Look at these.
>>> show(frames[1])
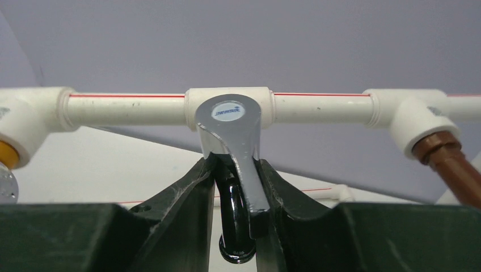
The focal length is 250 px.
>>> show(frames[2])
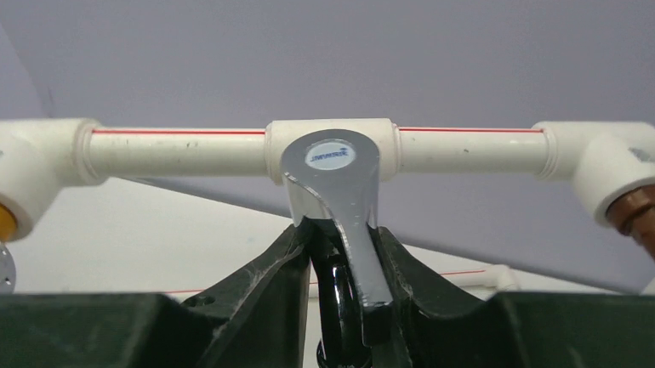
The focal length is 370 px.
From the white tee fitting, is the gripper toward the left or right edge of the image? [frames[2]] left
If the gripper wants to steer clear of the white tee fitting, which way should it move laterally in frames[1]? left
